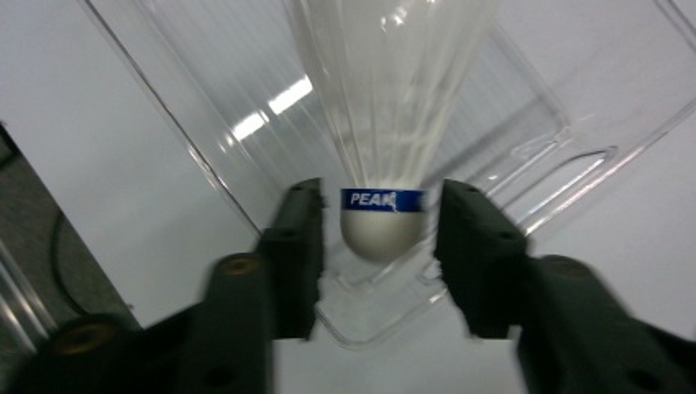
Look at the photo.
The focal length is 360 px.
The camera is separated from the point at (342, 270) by 192 millimetres.
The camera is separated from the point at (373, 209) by 104 millimetres.
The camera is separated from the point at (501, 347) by 190 millimetres.
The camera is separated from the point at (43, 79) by 196 millimetres.
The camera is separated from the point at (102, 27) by 196 millimetres.
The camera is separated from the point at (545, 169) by 192 millimetres.
